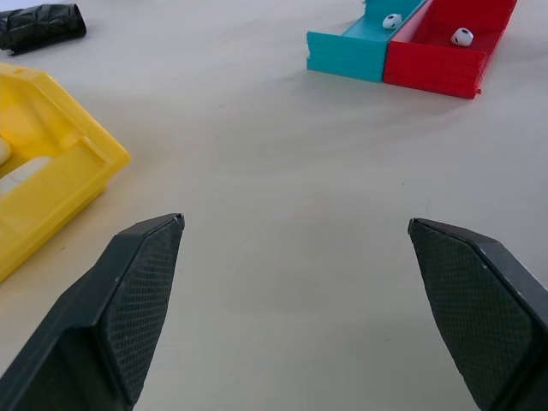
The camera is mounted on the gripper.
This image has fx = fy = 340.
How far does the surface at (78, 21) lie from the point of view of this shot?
0.487 metres or so.
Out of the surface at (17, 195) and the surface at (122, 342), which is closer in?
Pretty sure it's the surface at (122, 342).
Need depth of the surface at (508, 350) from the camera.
Roughly 0.061 metres.
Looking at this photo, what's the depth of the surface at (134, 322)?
It's about 0.066 metres away.
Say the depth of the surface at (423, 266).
Depth: 0.095 metres.
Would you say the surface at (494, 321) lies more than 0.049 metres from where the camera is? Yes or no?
Yes
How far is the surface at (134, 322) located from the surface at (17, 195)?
About 0.189 metres.
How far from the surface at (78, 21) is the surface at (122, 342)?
I get 0.578 metres.
